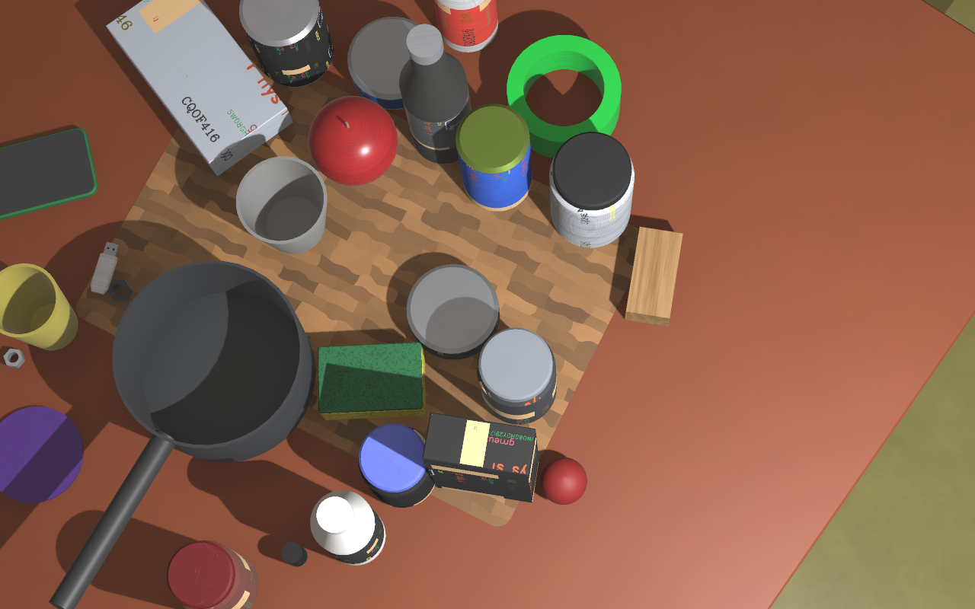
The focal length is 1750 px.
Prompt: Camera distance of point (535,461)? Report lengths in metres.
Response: 1.52 meters

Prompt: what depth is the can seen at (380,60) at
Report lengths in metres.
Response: 1.67 meters

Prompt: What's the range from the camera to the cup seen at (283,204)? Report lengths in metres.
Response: 1.67 meters

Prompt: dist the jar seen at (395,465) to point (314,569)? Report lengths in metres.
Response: 0.15 meters

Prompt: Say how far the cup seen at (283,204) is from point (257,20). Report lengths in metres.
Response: 0.18 meters

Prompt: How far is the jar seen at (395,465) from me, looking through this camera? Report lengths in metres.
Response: 1.51 meters

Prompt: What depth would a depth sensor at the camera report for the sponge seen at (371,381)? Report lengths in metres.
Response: 1.59 meters

